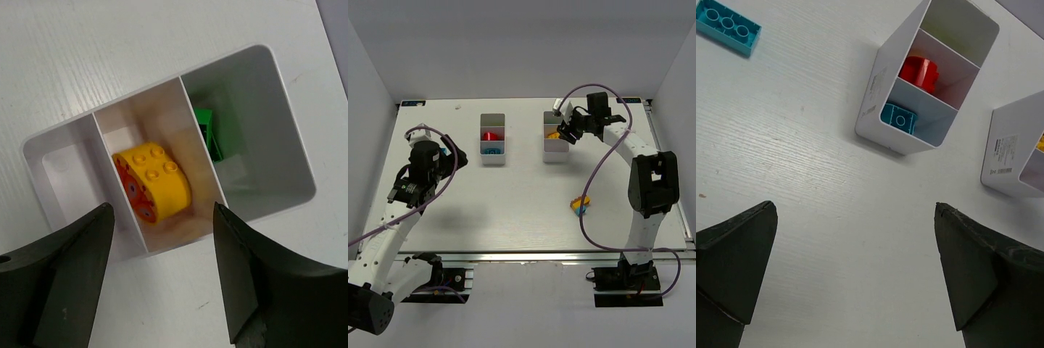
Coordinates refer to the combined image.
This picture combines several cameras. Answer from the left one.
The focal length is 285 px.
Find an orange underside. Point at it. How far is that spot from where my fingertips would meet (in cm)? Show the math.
Where the fingertips would meet: pixel (162, 210), depth ~ 14.9 cm
Orange underside: pixel (154, 180), depth ~ 19.6 cm
Ahead = object depth - fingertip depth = 19.6 - 14.9 = 4.7 cm
Right of the fingertips ~ -0.8 cm
Down from the fingertips ~ -1.5 cm
Total distance = sqrt(ahead**2 + right**2 + down**2) = sqrt(4.7**2 + (-0.8)**2 + (-1.5)**2) = 5.0 cm
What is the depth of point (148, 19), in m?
0.27
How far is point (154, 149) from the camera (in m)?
0.21
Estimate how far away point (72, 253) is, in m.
0.09
